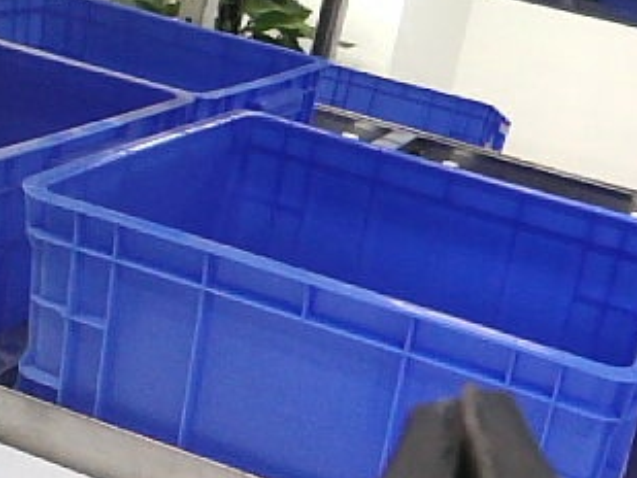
Q1. what is distance of point column 227, row 44 to the camera
In centimeters, please.
A1. That's 127.0 centimetres.

Q2. Tell me how far into the scene point column 431, row 114 sits, measured from the camera. In centimeters, please.
A2. Somewhere near 221.3 centimetres.

Q3. Is point column 124, row 299 more remote from the camera than point column 567, row 464? Yes or no?
A3. Yes.

Q4. Under 40 centimetres from the camera, point column 157, row 378? Yes or no?
A4. No.

Q5. Looking at this photo, what's the depth of point column 240, row 419 (centimeters)?
A5. 67.7 centimetres.

Q6. Give an estimate of the distance between point column 431, row 114 and point column 227, row 44. In centimeters, please.
A6. 101.0 centimetres or so.

